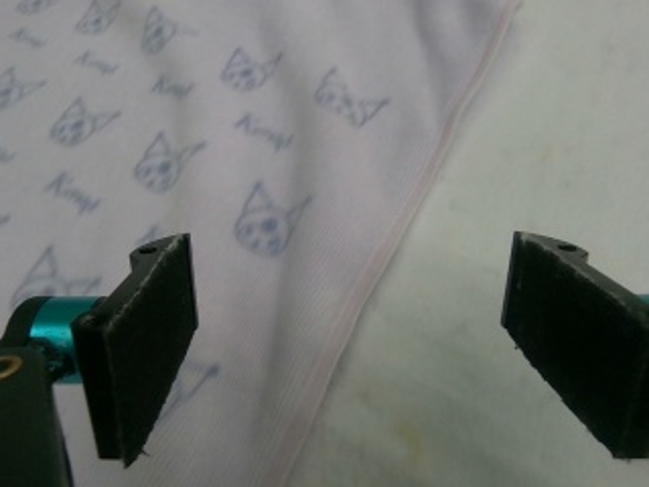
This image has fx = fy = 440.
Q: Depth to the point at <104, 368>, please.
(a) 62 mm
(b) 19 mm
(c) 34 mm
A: a
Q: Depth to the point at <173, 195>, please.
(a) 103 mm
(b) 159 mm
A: b
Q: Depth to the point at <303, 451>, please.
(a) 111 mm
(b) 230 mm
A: a
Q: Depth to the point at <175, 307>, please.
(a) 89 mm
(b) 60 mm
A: a
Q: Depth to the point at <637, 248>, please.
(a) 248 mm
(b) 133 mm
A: b
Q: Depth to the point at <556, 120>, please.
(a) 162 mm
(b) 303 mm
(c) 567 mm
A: a
